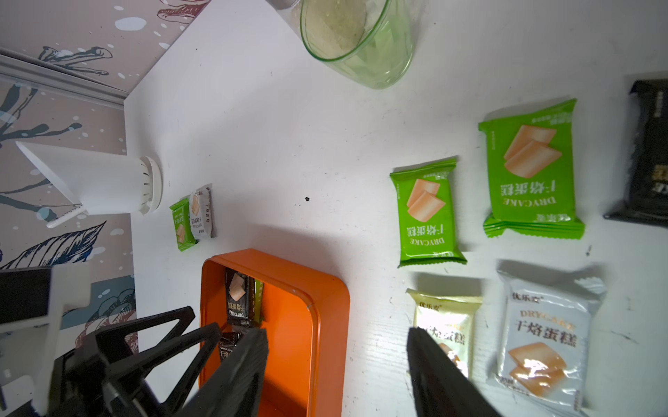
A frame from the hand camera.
Operator: Where's the glossy green packet @ column 421, row 184 relative to you, gripper frame, all three ways? No need to be exact. Say it as you would aloud.
Robot: Seventy millimetres right, then seventeen millimetres up, then one hundred seventeen millimetres forward.
Operator: teleop check: sideways distance from claw to the paler packet @ column 444, row 313? No need to be exact. Say it as you would aloud.
Robot: Eighty-five millimetres right.
Operator: Measure how far the white cookie packet @ column 200, row 197 is from the gripper's fingertips. No need to be exact. Say it as you would aloud.
Robot: Three hundred sixty-two millimetres.
Operator: Please report the distance between the lens and the paler packet @ column 444, row 313. No need to be exact. Say it as you would aloud.
Robot: One hundred eighty-four millimetres.
